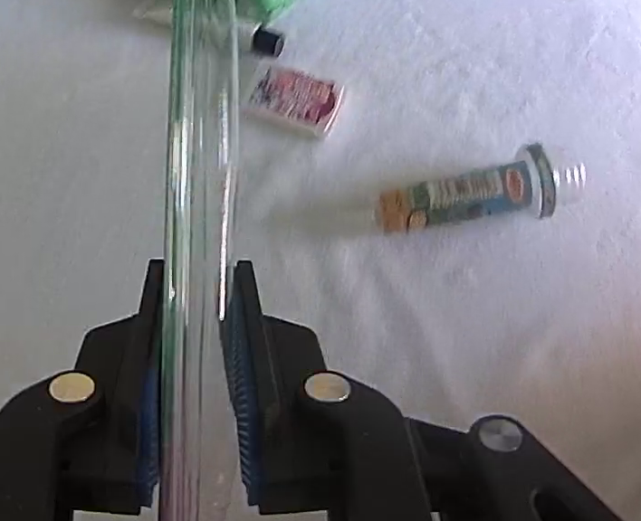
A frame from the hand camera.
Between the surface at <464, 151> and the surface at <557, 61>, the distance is 8.1 centimetres.
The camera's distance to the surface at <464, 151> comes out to 25.2 centimetres.
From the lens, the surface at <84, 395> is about 7.5 centimetres away.
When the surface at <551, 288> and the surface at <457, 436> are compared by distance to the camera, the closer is the surface at <457, 436>.
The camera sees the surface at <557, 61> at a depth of 26.7 centimetres.
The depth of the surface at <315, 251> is 23.7 centimetres.
